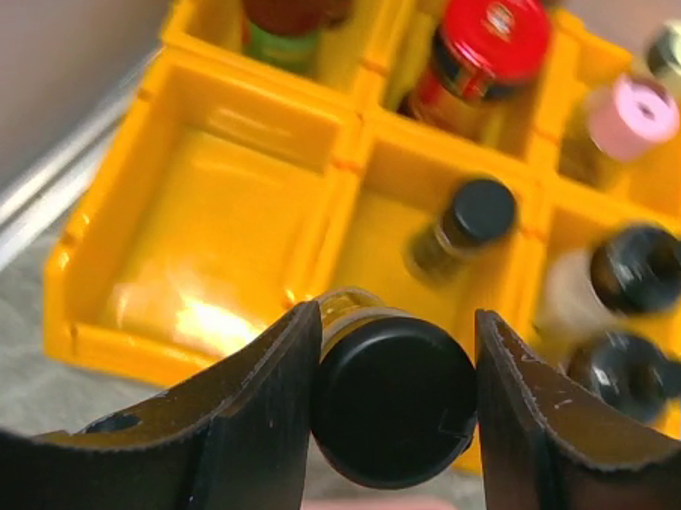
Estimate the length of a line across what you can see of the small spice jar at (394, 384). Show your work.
Actual size ≈ 3.9 cm
Edge pixels: (388, 488), (400, 310)
Size in the image = √((400 − 388)² + (488 − 310)²) = 178 px
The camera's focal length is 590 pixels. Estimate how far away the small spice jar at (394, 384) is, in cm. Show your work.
Distance = focal length × actual size / size in the image = 590 × 3.9 / 178 = 12.9 cm
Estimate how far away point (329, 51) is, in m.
0.44
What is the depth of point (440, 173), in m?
0.38
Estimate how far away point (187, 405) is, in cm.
8.3
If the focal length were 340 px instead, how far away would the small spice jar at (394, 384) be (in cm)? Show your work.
Distance = focal length × actual size / size in the image = 340 × 3.9 / 178 = 7.4 cm
